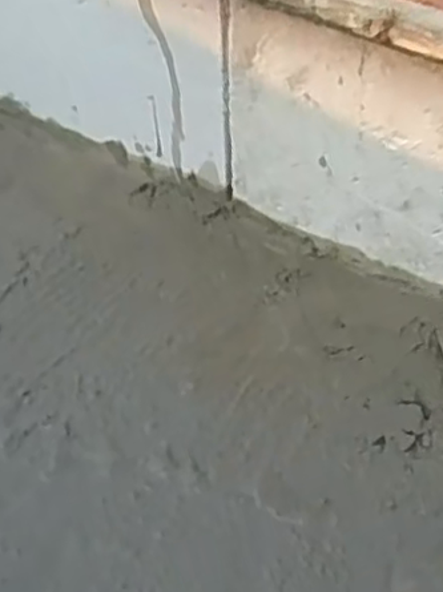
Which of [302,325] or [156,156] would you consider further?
[156,156]

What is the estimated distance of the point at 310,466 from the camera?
0.472m

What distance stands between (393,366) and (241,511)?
0.152 meters

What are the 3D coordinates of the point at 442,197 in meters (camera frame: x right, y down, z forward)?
(0.147, -0.065, 0.521)

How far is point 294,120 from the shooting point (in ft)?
1.832

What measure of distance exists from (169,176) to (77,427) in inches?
10.27

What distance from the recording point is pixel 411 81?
0.487 meters

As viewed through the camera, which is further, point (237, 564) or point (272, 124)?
point (272, 124)

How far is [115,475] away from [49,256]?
0.716 feet

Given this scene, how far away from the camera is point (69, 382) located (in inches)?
20.93

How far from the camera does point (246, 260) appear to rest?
2.017 ft

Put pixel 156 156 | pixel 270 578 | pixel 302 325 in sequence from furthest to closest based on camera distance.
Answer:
pixel 156 156
pixel 302 325
pixel 270 578

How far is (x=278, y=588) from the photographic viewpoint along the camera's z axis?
416 mm

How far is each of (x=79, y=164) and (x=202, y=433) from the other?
12.21 inches

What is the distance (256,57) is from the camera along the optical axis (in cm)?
55.2

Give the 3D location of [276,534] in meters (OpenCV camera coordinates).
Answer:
(0.031, 0.137, 0.440)

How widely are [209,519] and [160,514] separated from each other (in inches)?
1.14

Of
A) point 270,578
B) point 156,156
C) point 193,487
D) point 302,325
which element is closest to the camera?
point 270,578

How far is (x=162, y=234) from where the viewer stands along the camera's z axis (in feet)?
2.095

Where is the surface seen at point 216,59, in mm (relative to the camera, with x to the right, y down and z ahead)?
(-2, -164, 574)

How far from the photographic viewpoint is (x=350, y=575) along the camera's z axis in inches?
16.52

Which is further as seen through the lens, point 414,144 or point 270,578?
point 414,144

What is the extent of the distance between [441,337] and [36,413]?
10.82 inches
